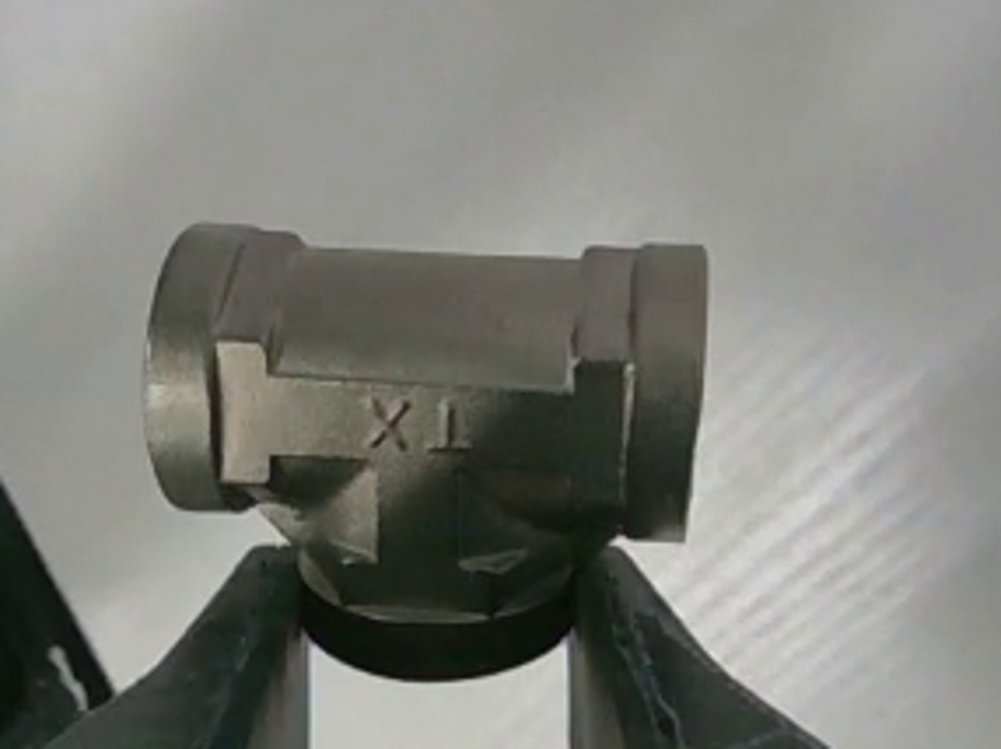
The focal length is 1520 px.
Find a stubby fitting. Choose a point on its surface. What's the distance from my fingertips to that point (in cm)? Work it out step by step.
Where the fingertips would meet: at (441, 575), depth ≈ 15.0 cm
Stubby fitting: at (428, 400), depth ≈ 12.3 cm
Forward = object depth - fingertip depth = 12.3 - 15.0 = -2.7 cm
Right of the fingertips ≈ -0.1 cm
Down from the fingertips ≈ -1.7 cm
Straight-line distance = sqrt(forward^2 + right^2 + down^2) = sqrt((-2.7)^2 + (-0.1)^2 + (-1.7)^2) = 3.2 cm
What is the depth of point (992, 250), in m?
0.22
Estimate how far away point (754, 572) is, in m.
0.23
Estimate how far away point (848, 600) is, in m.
0.22
